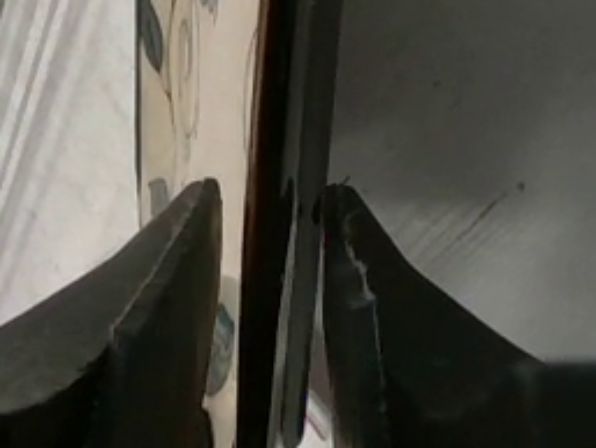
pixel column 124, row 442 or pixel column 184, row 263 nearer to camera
pixel column 124, row 442
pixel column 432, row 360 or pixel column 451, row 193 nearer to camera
pixel column 432, row 360
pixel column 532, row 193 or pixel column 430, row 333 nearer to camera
pixel column 430, row 333
